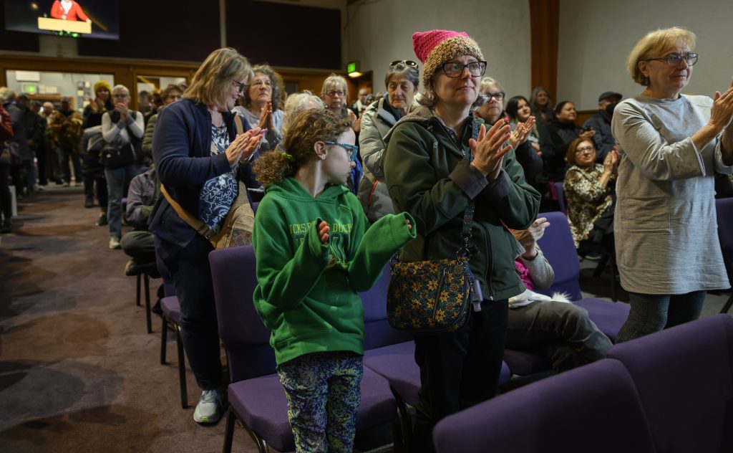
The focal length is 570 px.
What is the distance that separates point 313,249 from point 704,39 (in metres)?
6.24

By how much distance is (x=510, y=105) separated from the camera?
16.2 feet

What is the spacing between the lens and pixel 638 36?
655cm

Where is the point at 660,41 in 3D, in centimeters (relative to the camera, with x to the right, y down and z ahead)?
(103, -65, 201)

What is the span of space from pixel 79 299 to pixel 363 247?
3658 mm

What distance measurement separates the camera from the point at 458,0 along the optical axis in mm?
9562

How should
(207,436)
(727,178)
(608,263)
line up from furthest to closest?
(608,263) → (727,178) → (207,436)

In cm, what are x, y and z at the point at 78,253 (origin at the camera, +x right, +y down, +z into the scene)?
(-297, 28, 587)

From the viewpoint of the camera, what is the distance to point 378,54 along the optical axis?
12.1m

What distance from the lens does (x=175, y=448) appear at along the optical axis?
7.39 ft

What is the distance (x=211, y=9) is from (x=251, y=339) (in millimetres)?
11539

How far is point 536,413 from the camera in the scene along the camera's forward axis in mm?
936

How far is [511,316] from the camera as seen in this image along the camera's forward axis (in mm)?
2232

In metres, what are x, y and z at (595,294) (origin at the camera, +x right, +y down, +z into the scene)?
(1.74, 0.52, 4.32)

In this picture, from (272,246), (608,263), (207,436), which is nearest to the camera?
(272,246)

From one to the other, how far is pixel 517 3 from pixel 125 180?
238 inches

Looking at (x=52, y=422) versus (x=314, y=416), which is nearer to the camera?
(x=314, y=416)

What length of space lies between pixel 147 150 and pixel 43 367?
7.26 feet

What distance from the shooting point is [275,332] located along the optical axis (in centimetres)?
153

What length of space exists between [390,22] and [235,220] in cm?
1016

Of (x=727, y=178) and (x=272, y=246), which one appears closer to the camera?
(x=272, y=246)

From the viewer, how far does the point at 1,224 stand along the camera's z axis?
22.5ft
